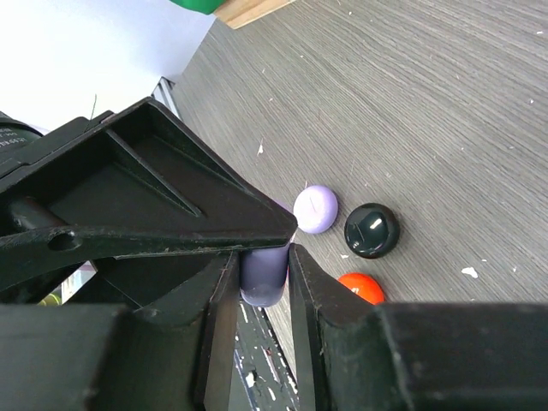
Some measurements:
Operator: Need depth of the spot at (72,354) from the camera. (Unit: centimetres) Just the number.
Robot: 3
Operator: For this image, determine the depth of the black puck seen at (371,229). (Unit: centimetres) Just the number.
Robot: 28
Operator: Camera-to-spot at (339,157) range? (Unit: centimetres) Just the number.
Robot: 35
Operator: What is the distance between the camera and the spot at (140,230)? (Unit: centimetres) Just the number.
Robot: 11
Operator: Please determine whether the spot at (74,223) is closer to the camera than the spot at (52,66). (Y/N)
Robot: Y
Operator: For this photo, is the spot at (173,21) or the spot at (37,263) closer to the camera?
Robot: spot at (37,263)
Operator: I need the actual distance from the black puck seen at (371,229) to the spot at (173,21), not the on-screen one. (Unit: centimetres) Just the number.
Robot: 56
